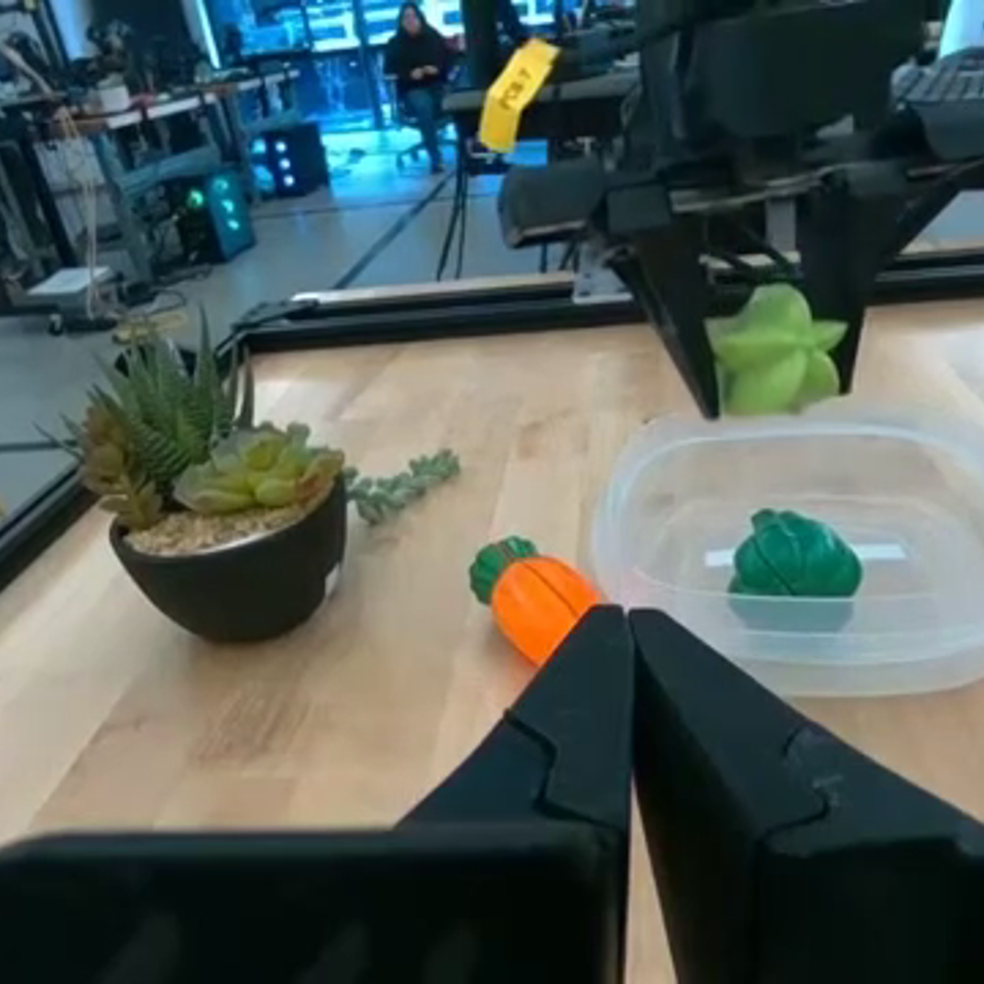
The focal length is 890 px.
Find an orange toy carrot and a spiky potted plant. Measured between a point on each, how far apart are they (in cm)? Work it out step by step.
Orange toy carrot: pixel (531, 586), depth ≈ 35.1 cm
Spiky potted plant: pixel (228, 493), depth ≈ 37.1 cm
Gap across the image ≈ 13.3 cm
Depth gap = 37.1 − 35.1 = 2.0 cm
Distance = √(gap across the image² + depth gap²) = √(13.3² + 2.0²) = 13.4 cm
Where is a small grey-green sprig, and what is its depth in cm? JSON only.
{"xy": [378, 496], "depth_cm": 48.5}
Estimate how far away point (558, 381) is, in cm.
63.1
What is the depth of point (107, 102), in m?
3.869
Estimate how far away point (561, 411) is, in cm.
58.7
